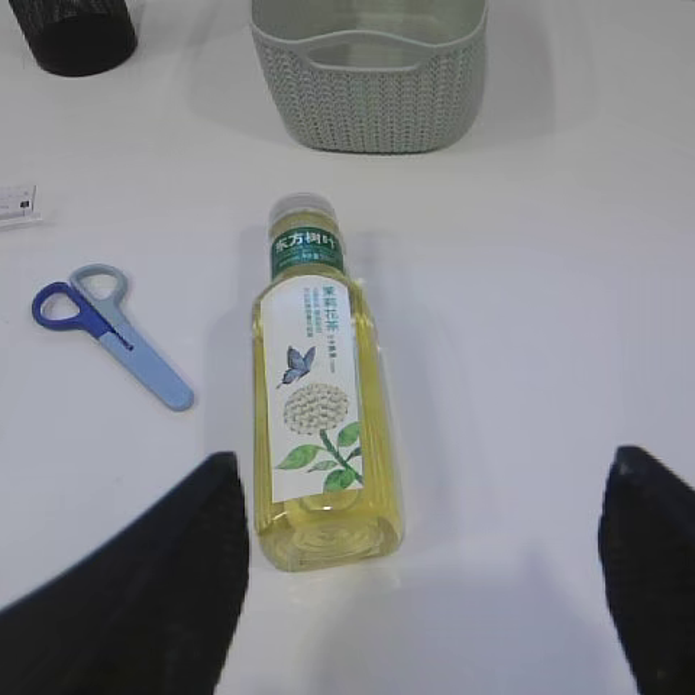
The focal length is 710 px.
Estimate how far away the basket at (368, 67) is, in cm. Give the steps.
True span: about 14.5 cm
Edges: (264, 77), (484, 77)
Span in the image = 484 - 264 = 220 px
Distance from the camera = focal length * true span / span in the image = 710 * 14.5 / 220 = 46.8 cm
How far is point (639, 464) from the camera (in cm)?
10.9
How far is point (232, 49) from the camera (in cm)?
58.2
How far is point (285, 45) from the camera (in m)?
0.428
